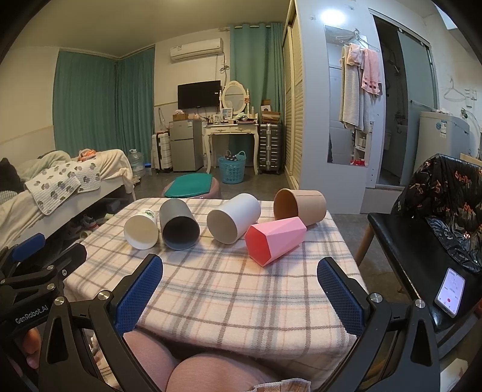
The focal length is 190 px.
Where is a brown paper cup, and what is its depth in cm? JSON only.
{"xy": [307, 204], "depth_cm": 33.7}
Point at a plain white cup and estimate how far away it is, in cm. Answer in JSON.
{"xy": [231, 219], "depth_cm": 31.2}
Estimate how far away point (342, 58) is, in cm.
95.4
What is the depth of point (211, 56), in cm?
232.1
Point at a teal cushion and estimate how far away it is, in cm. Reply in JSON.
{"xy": [189, 185], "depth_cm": 78.2}
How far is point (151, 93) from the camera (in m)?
2.72
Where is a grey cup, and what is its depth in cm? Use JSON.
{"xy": [179, 228], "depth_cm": 34.9}
